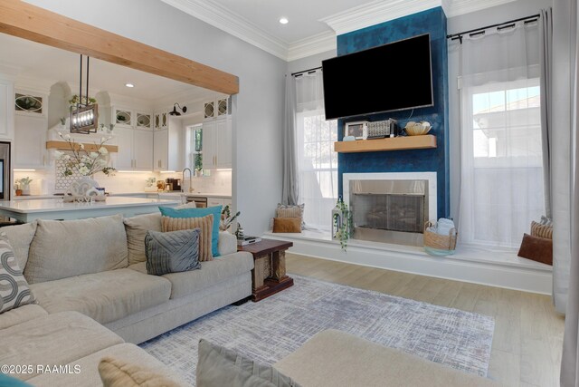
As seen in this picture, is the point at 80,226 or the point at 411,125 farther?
the point at 411,125

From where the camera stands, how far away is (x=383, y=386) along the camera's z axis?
40.6 inches

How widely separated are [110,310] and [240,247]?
4.55 feet

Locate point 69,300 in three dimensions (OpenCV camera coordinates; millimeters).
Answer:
(-1239, 601, 1824)

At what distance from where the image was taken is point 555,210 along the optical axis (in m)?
2.58

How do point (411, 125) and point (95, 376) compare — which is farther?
point (411, 125)

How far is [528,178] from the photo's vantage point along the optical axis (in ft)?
11.8

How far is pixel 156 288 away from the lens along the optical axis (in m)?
2.14

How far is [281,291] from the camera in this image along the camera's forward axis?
320 cm

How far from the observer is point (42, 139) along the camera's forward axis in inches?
231

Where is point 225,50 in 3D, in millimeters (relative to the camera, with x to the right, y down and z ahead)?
(-870, -1949, 4422)

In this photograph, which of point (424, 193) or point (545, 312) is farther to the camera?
point (424, 193)

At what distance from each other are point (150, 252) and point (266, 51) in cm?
389

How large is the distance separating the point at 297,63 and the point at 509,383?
198 inches

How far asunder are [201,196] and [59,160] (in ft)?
9.18

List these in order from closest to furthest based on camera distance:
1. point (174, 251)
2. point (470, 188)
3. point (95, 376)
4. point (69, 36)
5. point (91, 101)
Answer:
point (95, 376) → point (174, 251) → point (69, 36) → point (470, 188) → point (91, 101)

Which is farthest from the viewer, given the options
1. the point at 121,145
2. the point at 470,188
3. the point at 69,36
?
the point at 121,145

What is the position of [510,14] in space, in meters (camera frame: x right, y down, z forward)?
(2.54, -2.05, 3.72)

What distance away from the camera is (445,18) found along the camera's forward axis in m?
4.08

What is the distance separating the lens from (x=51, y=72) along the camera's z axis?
5.50m

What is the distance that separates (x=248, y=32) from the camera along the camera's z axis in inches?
184

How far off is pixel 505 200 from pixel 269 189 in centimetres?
321

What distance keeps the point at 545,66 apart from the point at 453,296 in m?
2.58
